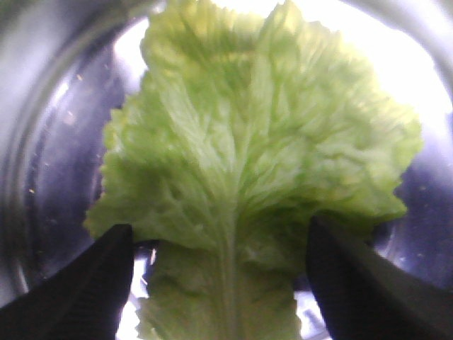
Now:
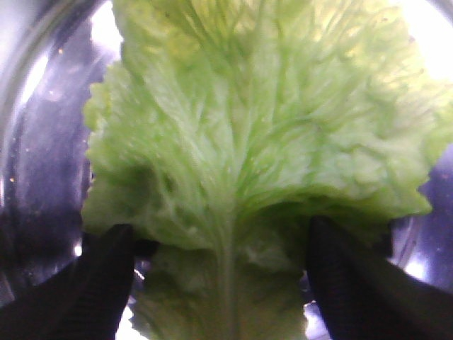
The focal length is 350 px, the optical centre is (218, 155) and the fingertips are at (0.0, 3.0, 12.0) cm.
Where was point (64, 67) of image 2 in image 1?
[82, 91]
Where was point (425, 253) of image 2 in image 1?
[408, 258]
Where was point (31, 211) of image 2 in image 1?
[48, 219]
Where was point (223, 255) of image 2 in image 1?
[226, 251]
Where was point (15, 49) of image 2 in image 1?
[40, 75]
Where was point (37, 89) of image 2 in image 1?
[57, 110]
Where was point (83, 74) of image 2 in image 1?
[98, 96]
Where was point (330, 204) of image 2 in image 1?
[319, 208]
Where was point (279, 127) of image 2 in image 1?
[274, 139]
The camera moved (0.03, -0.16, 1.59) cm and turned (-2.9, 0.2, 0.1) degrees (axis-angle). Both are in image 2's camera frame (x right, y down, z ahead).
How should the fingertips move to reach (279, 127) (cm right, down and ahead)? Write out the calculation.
Same point in image 1: (274, 139)
Lens distortion: small
Corrected for the turn = (274, 139) rotated by (2.9, -0.2, -0.1) degrees = (273, 121)
Shift in x = 273 − 279 = -6 px, too small to triangulate
Depth ≈ 10.1 cm
Right of the camera = (x − centre x) × depth ÷ focal length = (279 − 218) × 10.1 ÷ 350 = 1.8 cm
Down from the camera = (y − centre y) × depth ÷ focal length = (127 − 155) × 10.1 ÷ 350 = -0.8 cm
Offset = (right, down, depth) − fingertips = (1.8, -0.8, 10.1) − (0.0, 3.0, 12.0) = (1.8, -3.8, -1.9) cm
Would closing now pinch that exact spot? no
